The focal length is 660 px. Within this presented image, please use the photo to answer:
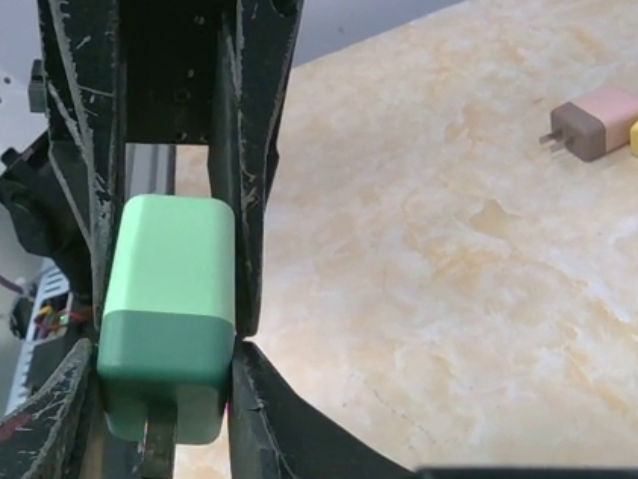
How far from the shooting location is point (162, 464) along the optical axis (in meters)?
0.13

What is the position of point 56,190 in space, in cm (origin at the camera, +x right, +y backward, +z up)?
(-18.4, -43.8, 3.5)

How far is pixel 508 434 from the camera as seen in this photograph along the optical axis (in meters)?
0.36

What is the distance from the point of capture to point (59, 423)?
8.8 cm

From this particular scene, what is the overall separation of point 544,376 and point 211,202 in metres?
0.29

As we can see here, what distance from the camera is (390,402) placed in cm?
39.2

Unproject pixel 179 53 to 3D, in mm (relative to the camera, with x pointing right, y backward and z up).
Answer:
(-41, -190, 54)

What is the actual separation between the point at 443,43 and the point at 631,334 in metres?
0.37

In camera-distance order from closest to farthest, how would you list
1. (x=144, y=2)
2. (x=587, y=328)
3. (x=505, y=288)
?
(x=144, y=2)
(x=587, y=328)
(x=505, y=288)

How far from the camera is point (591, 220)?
45.2 cm

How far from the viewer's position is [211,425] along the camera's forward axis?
134mm

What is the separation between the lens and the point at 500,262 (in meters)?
0.45

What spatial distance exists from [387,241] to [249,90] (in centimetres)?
34.2

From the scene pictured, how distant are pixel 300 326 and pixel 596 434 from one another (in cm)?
18.6

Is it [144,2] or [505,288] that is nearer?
[144,2]

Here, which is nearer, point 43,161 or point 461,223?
point 43,161

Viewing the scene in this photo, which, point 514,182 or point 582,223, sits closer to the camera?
point 582,223

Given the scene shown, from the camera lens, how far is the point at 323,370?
0.42 metres

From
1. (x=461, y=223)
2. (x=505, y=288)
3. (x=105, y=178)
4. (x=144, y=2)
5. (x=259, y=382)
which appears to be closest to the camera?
(x=259, y=382)

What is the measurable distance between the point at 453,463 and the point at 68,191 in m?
0.26

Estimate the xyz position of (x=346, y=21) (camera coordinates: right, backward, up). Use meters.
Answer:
(0.026, -0.750, 0.240)

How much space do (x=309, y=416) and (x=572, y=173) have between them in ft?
1.41

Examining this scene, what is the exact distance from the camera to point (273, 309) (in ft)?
1.55
